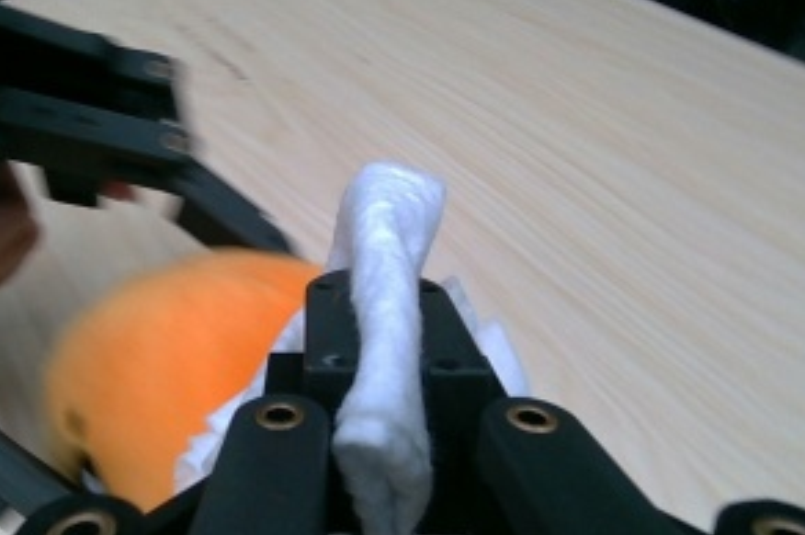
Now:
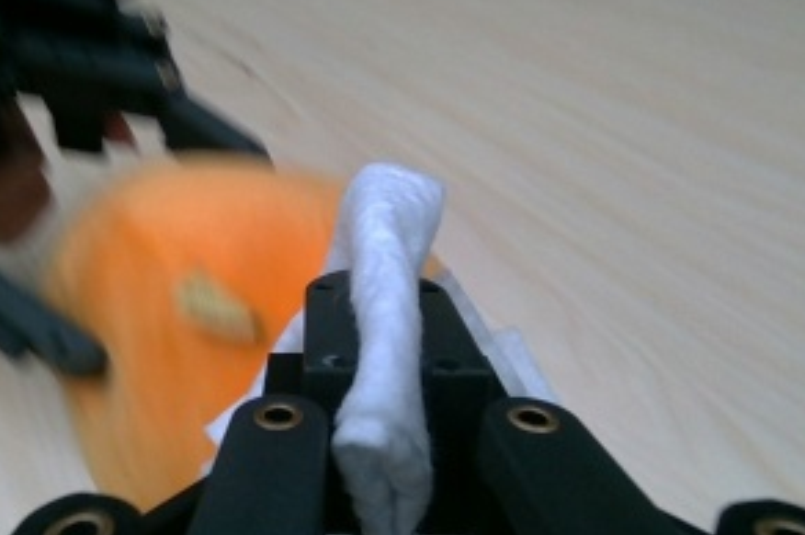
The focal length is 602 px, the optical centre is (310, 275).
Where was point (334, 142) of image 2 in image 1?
[328, 160]
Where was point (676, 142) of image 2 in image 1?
[661, 196]
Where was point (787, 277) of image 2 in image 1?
[763, 344]
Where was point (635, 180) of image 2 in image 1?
[624, 232]
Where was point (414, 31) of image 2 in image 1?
[409, 51]
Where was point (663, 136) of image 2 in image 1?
[649, 189]
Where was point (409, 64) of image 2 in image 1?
[404, 86]
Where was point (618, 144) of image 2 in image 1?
[608, 194]
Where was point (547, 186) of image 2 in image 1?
[540, 230]
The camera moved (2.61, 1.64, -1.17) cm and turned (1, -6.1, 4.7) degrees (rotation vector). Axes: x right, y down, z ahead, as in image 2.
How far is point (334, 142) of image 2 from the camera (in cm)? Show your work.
Match in image 1: (328, 160)
Lens distortion: small
Corrected for the turn = (328, 160) rotated by (-1, 6.1, -4.7) degrees = (383, 166)
Disparity in x = 383 - 334 = 49 px
Pixels from centre = 383 - 310 = 73 px
Depth = (focal length × move right - pixels from centre × move ahead) / disparity = (602 × 2.61 - 73 × (-1.17)) / 49 = (1571.22 - (-85.41)) / 49 = 1656.63 / 49 = 33.8 cm
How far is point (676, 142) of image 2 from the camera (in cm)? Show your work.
Match in image 1: (661, 196)
Lens distortion: small
Corrected for the turn = (661, 196) rotated by (-1, 6.1, -4.7) degrees = (744, 168)
Disparity in x = 744 - 676 = 68 px
Pixels from centre = 744 - 310 = 434 px
Depth = (focal length × move right - pixels from centre × move ahead) / disparity = (602 × 2.61 - 434 × (-1.17)) / 68 = (1571.22 - (-507.78)) / 68 = 2079 / 68 = 30.6 cm
